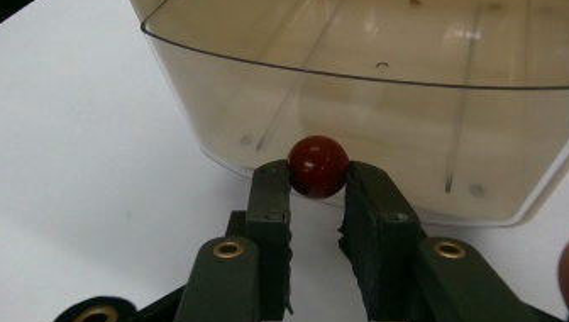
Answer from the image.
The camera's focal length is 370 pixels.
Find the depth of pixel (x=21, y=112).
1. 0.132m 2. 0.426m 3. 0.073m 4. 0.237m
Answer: 4
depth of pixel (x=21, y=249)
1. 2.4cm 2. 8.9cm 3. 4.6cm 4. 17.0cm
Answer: 4
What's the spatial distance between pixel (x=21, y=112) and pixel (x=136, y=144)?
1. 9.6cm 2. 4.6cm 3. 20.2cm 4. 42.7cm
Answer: 1
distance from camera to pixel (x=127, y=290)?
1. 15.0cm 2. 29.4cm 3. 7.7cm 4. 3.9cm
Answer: 1
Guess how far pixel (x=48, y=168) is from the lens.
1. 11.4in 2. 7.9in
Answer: 2
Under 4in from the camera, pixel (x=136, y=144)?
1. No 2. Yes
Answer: 1
